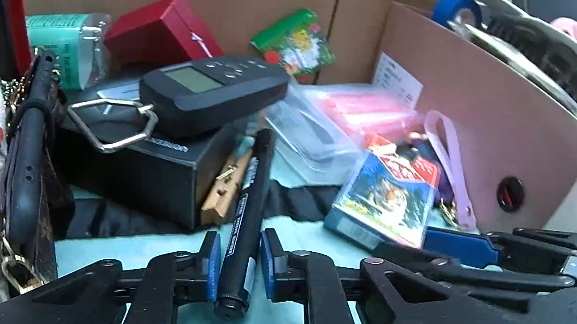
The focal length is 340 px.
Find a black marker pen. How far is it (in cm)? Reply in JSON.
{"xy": [247, 220], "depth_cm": 14.8}
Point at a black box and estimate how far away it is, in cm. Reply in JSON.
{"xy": [153, 166], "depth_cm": 15.8}
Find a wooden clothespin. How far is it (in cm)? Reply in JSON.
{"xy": [225, 186], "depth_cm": 18.5}
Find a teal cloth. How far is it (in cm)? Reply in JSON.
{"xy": [135, 247], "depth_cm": 16.2}
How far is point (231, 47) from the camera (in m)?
0.300
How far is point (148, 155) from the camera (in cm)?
15.5
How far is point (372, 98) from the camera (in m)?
0.281
